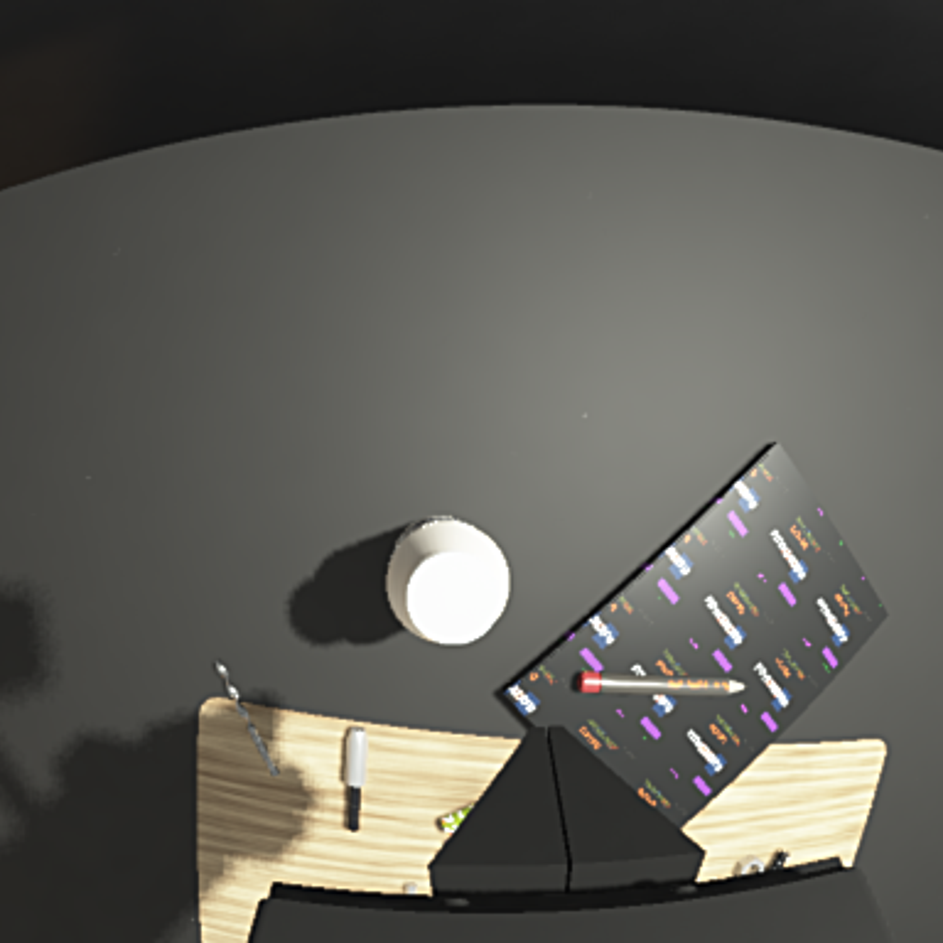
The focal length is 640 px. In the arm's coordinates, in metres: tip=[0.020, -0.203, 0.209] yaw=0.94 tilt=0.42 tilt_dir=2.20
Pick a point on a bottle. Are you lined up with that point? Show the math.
Bottle: pixel (445, 580)
Going straight down, the gripper lands at: (470, 603)
Offset right in the image: about -0.018 m
Offset up in the image: about 0.028 m
Image right, in the arm's axes = (cos(yaw), sin(yaw)) = (cos(0.94), sin(0.94)) = (0.590, 0.808)
Image up, in the arm's axes = (-sin(yaw), cos(yaw)) = (-0.808, 0.590)
Move = offset right * image right + offset up * image up = -0.018 * (0.590, 0.808) + 0.028 * (-0.808, 0.590) = (-0.033, 0.002) m
Target = tip + move = (0.020, -0.203) + (-0.033, 0.002) = (-0.013, -0.201) m
Distance to move = sqrt((-0.033)^2 + 0.002^2) = 0.033 m
Lined up (within 0.02 m)? 0.033 >= 0.02, so no
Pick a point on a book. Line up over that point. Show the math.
Book: pixel (718, 617)
Going straight down, the gripper lands at: (470, 603)
Offset right in the image: about 0.130 m
Offset up in the image: about -0.012 m
Image right, in the arm's axes = (cos(yaw), sin(yaw)) = (cos(0.94), sin(0.94)) = (0.590, 0.808)
Image up, in the arm's axes = (-sin(yaw), cos(yaw)) = (-0.808, 0.590)
Move = offset right * image right + offset up * image up = 0.130 * (0.590, 0.808) + (-0.012) * (-0.808, 0.590) = (0.086, 0.098) m
Target = tip + move = (0.020, -0.203) + (0.086, 0.098) = (0.106, -0.105) m
Distance to move = sqrt(0.086^2 + 0.098^2) = 0.130 m
Lined up before moving (within 0.02 m)? 0.130 >= 0.02, so no
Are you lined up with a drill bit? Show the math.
Drill bit: pixel (251, 728)
Going straight down, the gripper lands at: (470, 603)
Offset right in the image: about -0.114 m
Offset up in the image: about -0.065 m
Image right, in the arm's axes = (cos(yaw), sin(yaw)) = (cos(0.94), sin(0.94)) = (0.590, 0.808)
Image up, in the arm's axes = (-sin(yaw), cos(yaw)) = (-0.808, 0.590)
Move = offset right * image right + offset up * image up = -0.114 * (0.590, 0.808) + (-0.065) * (-0.808, 0.590) = (-0.015, -0.130) m
Target = tip + move = (0.020, -0.203) + (-0.015, -0.130) = (0.005, -0.333) m
Distance to move = sqrt((-0.015)^2 + (-0.130)^2) = 0.131 m
Lined up (within 0.02 m)? 0.131 >= 0.02, so no
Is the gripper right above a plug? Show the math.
Plug: pixel (357, 772)
Going straight down, the gripper lands at: (470, 603)
Offset right in the image: about -0.060 m
Offset up in the image: about -0.084 m
Image right, in the arm's axes = (cos(yaw), sin(yaw)) = (cos(0.94), sin(0.94)) = (0.590, 0.808)
Image up, in the arm's axes = (-sin(yaw), cos(yaw)) = (-0.808, 0.590)
Move = offset right * image right + offset up * image up = -0.060 * (0.590, 0.808) + (-0.084) * (-0.808, 0.590) = (0.032, -0.098) m
Target = tip + move = (0.020, -0.203) + (0.032, -0.098) = (0.052, -0.301) m
Distance to move = sqrt(0.032^2 + (-0.098)^2) = 0.103 m
Lined up (within 0.02 m)? 0.103 >= 0.02, so no
